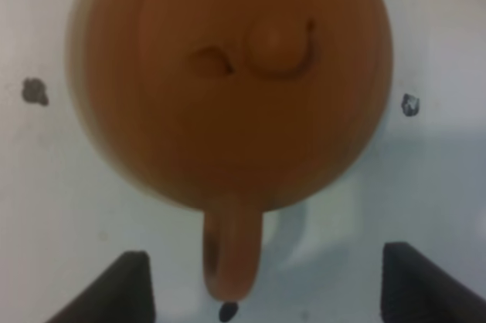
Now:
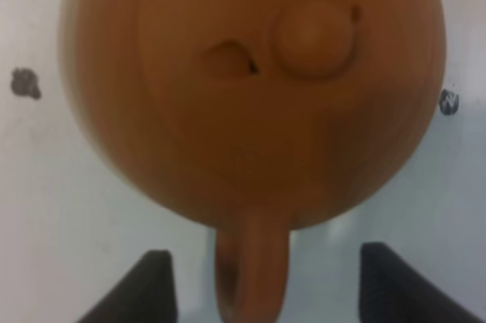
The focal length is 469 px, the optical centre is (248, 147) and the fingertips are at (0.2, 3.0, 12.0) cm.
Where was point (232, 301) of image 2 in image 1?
[215, 272]
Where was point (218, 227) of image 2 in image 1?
[205, 209]
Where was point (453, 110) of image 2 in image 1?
[414, 112]
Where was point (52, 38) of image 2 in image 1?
[58, 51]
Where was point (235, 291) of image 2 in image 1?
[217, 262]
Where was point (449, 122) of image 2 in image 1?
[411, 123]
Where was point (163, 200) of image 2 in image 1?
[158, 186]
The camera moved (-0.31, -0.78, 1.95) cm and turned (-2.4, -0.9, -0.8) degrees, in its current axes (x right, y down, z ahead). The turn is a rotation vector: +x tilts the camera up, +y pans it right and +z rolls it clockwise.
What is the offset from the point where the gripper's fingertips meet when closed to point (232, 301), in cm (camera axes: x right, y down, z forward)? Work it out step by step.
Match in image 1: (215, 272)
Lens distortion: small
Corrected for the turn = (215, 272) rotated by (2.4, 0.9, 0.8) degrees = (221, 251)
Disparity in y = 251 - 301 = -50 px
Pixels from centre = 251 - 147 = 104 px
Depth = (focal length × move down - pixels from centre × move ahead) / disparity = (469 × (-0.78) - 104 × 1.95) / (-50) = (-365.82 - 202.8) / (-50) = -568.62 / (-50) = 11.4 cm
Right of the camera = (x - centre x) × depth / focal length = (232 - 248) × 11.4 / 469 = -0.4 cm
Down from the camera = (y - centre y) × depth / focal length = (301 - 147) × 11.4 / 469 = 3.7 cm
From the fingertips = (right, down, depth) - fingertips = (-0.4, 3.7, 11.4) - (0.2, 3.0, 12.0) = (-0.6, 0.7, -0.6) cm
Is that point where the fingertips would close? yes
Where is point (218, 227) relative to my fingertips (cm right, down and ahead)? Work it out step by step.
Match in image 1: (205, 209)
Lens distortion: small
Corrected for the turn = (205, 209) rotated by (2.4, 0.9, 0.8) degrees = (212, 188)
Disparity in y = 188 - 227 = -39 px
Pixels from centre = 188 - 147 = 41 px
Depth = (focal length × move down - pixels from centre × move ahead) / disparity = (469 × (-0.78) - 41 × 1.95) / (-39) = (-365.82 - 79.95) / (-39) = -445.77 / (-39) = 11.4 cm
Right of the camera = (x - centre x) × depth / focal length = (218 - 248) × 11.4 / 469 = -0.7 cm
Down from the camera = (y - centre y) × depth / focal length = (227 - 147) × 11.4 / 469 = 1.9 cm
From the fingertips = (right, down, depth) - fingertips = (-0.7, 1.9, 11.4) - (0.2, 3.0, 12.0) = (-0.9, -1.1, -0.6) cm
Is that point where the fingertips would close? maybe
